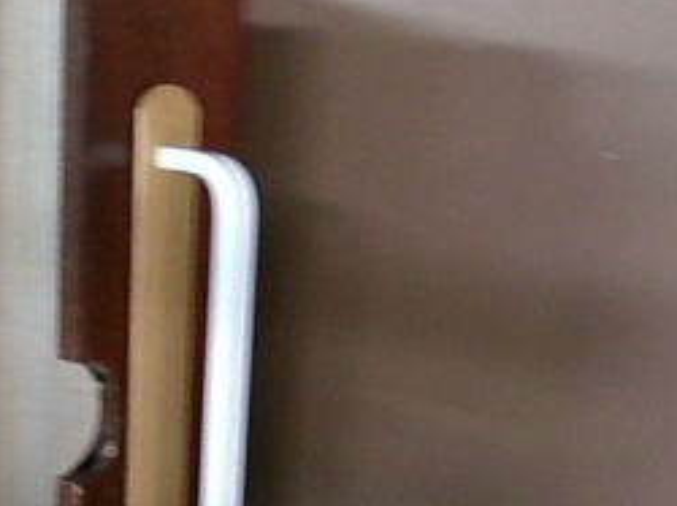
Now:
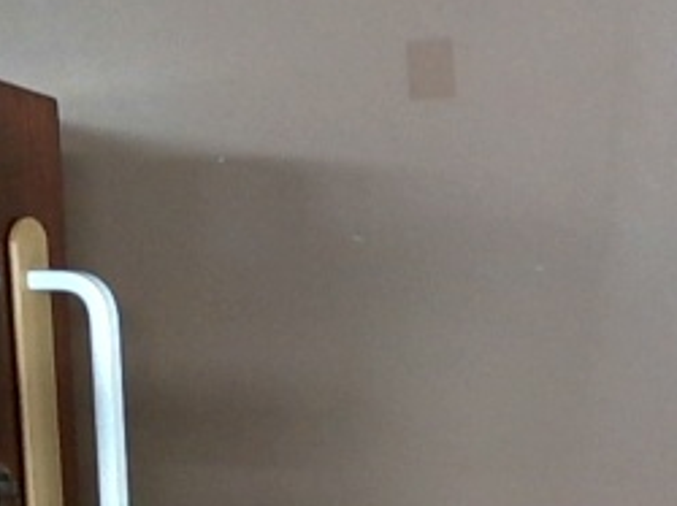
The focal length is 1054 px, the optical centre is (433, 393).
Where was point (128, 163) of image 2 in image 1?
[367, 41]
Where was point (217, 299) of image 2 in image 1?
[441, 210]
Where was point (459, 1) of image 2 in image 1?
out of view
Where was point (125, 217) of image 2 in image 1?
[357, 104]
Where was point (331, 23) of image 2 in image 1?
out of view
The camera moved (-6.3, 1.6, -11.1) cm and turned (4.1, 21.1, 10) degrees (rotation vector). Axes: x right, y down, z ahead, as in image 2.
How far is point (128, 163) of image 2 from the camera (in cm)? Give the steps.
Match in image 1: (367, 41)
Lens distortion: small
With the camera's turn undone = (367, 41) rotated by (-4.1, -21.1, -10) degrees = (-105, 144)
Shift in x = -105 - 128 = -233 px
Pixels from centre = -105 - 433 = -538 px
Depth = (focal length · move right - pixels from centre · move ahead) / shift = (1054 · (-6.3) - (-538) · (-11.1)) / (-233) = (-6640.2 - 5971.8) / (-233) = -12612 / (-233) = 54.1 cm
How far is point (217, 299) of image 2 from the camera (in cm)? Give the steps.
Match in image 1: (441, 210)
Lens distortion: small
With the camera's turn undone = (441, 210) rotated by (-4.1, -21.1, -10) degrees = (11, 314)
Shift in x = 11 - 217 = -206 px
Pixels from centre = 11 - 433 = -422 px
Depth = (focal length · move right - pixels from centre · move ahead) / shift = (1054 · (-6.3) - (-422) · (-11.1)) / (-206) = (-6640.2 - 4684.2) / (-206) = -11324.4 / (-206) = 55.0 cm
